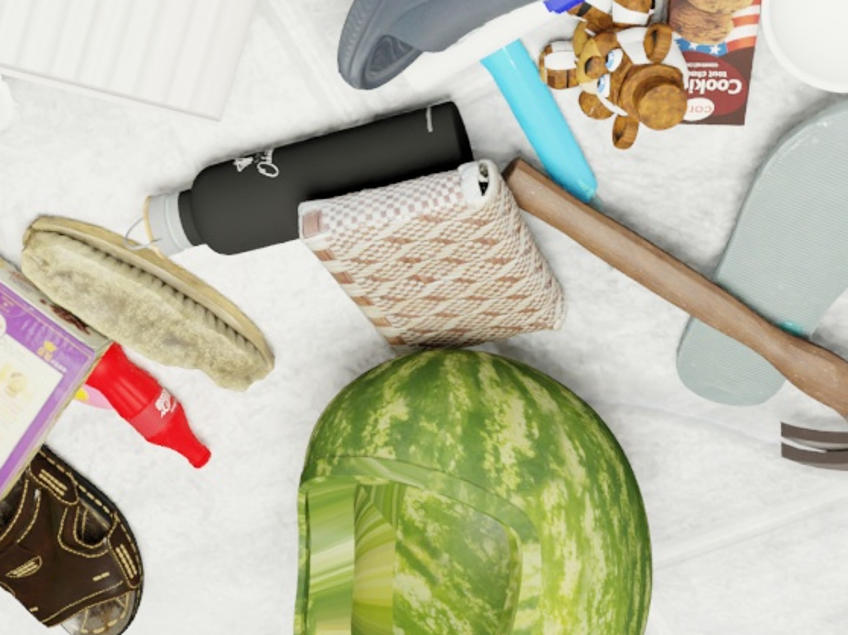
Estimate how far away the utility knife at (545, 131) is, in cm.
88.0
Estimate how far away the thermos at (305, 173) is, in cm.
89.2
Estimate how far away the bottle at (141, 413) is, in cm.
100.0
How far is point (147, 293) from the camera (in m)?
0.933
